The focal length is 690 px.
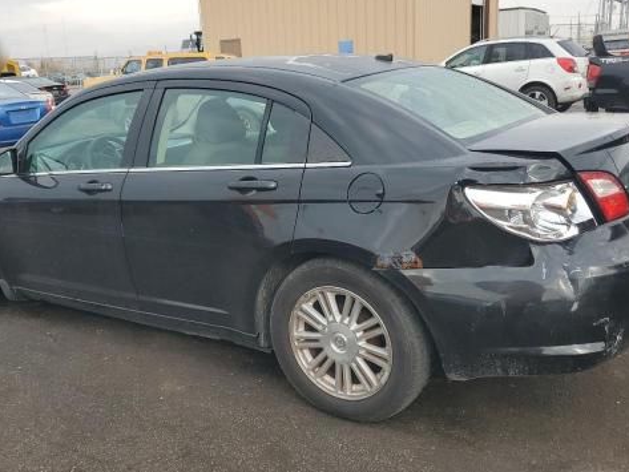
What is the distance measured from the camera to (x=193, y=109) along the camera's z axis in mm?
3397

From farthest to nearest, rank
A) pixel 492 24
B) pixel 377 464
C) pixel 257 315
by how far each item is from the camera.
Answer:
pixel 492 24 → pixel 257 315 → pixel 377 464

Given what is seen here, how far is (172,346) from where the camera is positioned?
12.9 ft

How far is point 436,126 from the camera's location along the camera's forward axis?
2.91 meters

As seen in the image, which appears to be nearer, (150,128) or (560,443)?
(560,443)

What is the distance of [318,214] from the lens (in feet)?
9.40

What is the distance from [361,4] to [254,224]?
629 inches

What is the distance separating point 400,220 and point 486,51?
12964 millimetres

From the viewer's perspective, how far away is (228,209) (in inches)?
122

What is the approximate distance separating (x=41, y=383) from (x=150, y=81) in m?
1.65

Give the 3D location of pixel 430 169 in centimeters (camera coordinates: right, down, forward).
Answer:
(44, -25, 270)

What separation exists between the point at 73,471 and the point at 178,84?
1871mm

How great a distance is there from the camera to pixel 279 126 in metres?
3.08

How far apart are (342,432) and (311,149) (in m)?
1.21

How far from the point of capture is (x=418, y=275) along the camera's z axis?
2.68 meters

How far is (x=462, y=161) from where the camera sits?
268 centimetres

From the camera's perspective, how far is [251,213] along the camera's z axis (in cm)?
305

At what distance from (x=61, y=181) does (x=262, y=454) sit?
1941 millimetres

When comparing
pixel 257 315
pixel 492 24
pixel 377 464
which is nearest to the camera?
pixel 377 464

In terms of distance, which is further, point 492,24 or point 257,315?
point 492,24

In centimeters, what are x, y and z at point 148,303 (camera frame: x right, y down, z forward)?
(-87, 35, 357)

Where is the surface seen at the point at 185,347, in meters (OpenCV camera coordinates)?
(-0.74, 0.64, 3.91)
